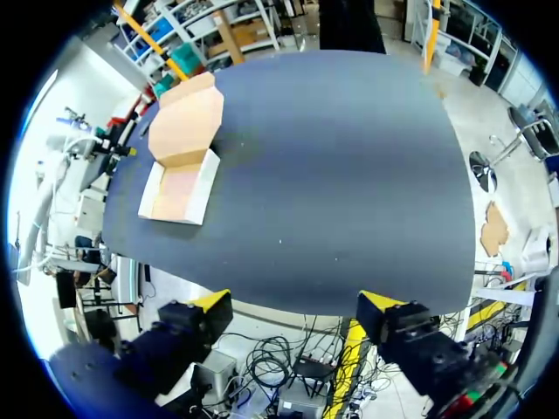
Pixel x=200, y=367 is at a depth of 67.8 cm.
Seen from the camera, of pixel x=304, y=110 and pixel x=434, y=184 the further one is pixel x=304, y=110.
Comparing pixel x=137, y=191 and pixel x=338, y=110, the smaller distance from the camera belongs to pixel x=338, y=110.
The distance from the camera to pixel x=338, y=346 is 78.0 cm.
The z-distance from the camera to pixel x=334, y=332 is 81.3 cm.
